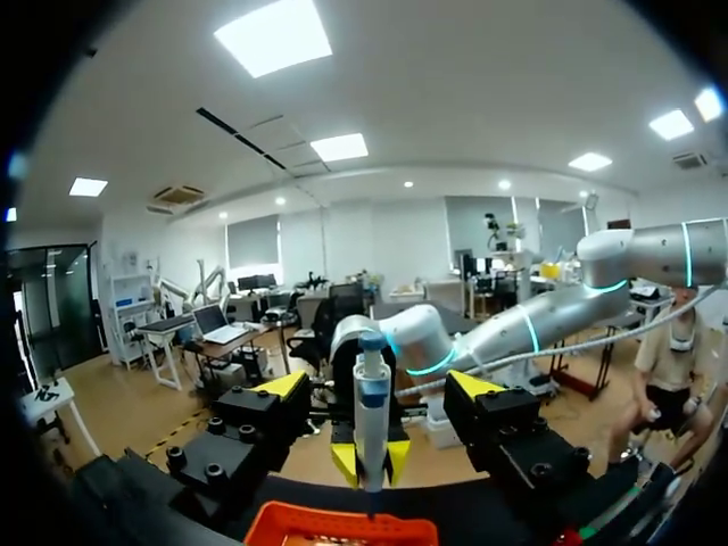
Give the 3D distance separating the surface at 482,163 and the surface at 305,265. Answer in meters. 3.97 m
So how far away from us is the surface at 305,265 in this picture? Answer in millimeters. 5051 mm
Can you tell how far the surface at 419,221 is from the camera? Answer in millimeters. 4778 mm
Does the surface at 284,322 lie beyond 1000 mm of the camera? yes
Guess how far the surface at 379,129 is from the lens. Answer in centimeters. 215 cm
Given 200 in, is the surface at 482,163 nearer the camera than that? yes
